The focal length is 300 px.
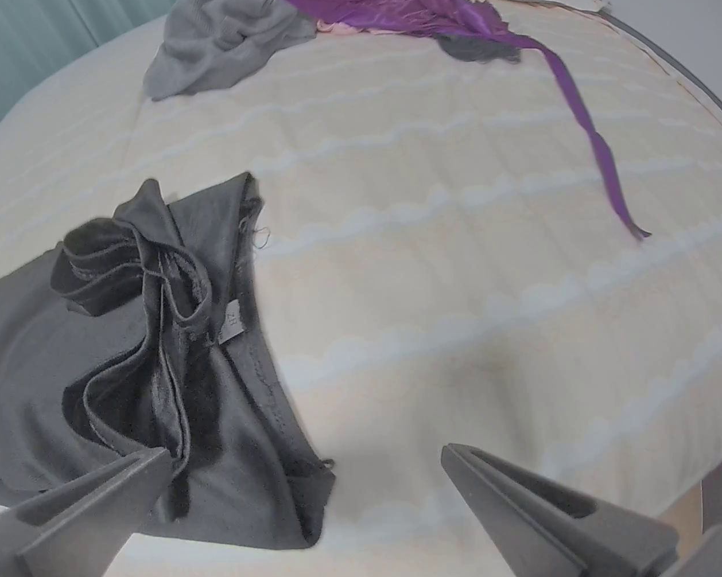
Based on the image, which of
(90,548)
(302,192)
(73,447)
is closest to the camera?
(90,548)

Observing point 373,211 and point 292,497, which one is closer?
point 292,497

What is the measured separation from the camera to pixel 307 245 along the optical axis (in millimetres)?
170

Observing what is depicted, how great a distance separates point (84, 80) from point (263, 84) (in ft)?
2.183

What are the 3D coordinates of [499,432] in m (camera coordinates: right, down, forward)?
(0.065, 0.064, 0.124)

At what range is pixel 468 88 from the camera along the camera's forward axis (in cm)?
25.3

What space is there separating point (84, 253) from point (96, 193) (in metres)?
0.166

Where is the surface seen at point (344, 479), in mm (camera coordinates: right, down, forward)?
(-5, 82, 115)

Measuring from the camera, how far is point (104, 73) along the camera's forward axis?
1.386ft

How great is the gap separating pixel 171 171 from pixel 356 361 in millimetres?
218

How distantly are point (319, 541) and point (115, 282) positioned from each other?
167 mm

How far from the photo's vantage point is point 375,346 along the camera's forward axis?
0.143 meters

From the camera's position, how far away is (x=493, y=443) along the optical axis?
4.80 inches

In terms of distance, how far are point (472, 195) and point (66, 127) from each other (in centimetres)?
59.9

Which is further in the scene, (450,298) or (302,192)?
(302,192)

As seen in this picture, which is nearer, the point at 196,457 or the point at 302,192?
the point at 196,457

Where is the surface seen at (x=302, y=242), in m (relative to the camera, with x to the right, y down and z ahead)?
(-0.033, -0.027, 0.171)

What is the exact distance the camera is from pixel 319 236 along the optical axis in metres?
0.173

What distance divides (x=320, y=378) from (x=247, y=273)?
72mm

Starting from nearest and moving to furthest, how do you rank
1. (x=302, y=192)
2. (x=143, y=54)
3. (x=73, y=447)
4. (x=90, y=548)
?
(x=90, y=548), (x=73, y=447), (x=302, y=192), (x=143, y=54)

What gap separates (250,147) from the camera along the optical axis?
0.707 ft

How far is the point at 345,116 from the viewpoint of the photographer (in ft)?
0.754

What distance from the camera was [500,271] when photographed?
162 millimetres
